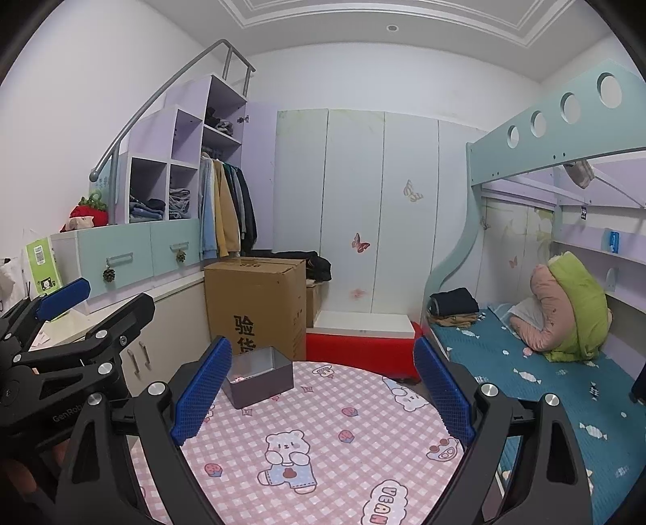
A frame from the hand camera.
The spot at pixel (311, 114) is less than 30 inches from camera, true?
no
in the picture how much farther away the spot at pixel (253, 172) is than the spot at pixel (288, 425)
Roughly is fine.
Looks like 48 inches.
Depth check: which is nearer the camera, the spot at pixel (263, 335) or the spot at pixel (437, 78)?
Looks like the spot at pixel (263, 335).
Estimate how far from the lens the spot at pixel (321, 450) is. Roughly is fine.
The camera is 13 inches from the spot at pixel (321, 450).
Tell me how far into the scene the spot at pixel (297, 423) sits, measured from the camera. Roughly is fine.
16 inches from the camera.
